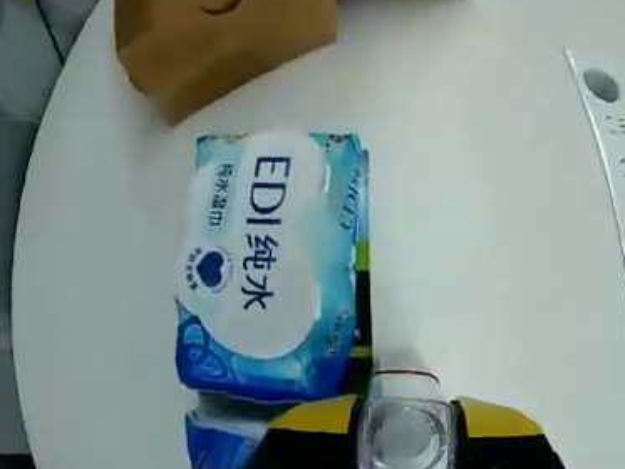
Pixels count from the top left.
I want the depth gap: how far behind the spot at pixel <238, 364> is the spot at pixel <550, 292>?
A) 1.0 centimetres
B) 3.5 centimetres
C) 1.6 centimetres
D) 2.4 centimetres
B)
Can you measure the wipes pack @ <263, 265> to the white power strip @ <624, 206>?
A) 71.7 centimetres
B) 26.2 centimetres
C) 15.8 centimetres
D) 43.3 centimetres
B)
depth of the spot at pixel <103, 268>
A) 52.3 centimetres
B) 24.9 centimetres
B)
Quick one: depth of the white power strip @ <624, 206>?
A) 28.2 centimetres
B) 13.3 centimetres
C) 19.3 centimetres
C)
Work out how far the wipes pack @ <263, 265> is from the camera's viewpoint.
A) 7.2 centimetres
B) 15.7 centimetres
B)
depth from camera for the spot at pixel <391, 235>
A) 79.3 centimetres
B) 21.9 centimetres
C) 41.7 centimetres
B)
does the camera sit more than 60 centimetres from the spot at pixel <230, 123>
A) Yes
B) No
B)
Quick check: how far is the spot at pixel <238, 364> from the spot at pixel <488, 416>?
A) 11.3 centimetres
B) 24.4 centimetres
A)
